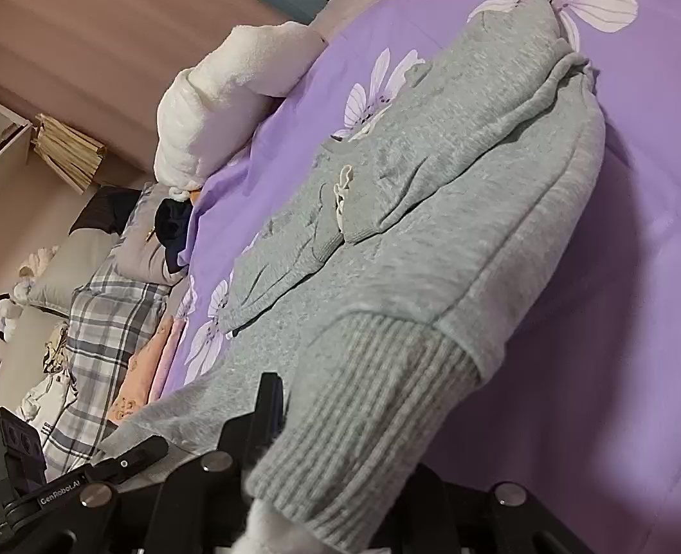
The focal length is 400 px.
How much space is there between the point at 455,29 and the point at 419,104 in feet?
0.440

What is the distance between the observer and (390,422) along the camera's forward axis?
0.225 ft

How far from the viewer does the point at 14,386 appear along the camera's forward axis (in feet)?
3.174

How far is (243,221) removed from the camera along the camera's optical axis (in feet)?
2.418

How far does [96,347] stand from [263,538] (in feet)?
3.729

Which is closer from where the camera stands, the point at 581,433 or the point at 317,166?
the point at 581,433

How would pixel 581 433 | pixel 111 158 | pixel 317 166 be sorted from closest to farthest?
pixel 581 433 → pixel 317 166 → pixel 111 158

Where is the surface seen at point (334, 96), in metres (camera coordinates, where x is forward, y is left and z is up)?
(0.592, 0.005, 0.292)

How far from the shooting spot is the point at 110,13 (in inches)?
44.67

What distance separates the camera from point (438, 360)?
7.3cm

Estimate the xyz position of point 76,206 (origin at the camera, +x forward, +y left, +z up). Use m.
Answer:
(1.651, 1.326, 0.370)

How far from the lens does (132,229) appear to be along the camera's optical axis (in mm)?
1194

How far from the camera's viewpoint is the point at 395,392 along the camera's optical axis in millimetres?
70

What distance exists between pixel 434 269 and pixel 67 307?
1636 millimetres

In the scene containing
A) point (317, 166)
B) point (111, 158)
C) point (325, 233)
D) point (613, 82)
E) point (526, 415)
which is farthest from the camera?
point (111, 158)

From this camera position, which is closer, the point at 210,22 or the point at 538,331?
the point at 538,331

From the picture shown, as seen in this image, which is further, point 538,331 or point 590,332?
point 538,331

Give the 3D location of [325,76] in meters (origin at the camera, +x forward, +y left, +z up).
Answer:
(0.602, 0.019, 0.336)

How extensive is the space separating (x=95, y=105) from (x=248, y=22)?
848mm

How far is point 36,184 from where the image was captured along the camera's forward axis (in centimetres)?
154.9

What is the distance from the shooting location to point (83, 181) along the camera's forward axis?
5.375 feet

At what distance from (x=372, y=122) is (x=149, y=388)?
1.986ft

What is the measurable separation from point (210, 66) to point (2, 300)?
141.8 centimetres
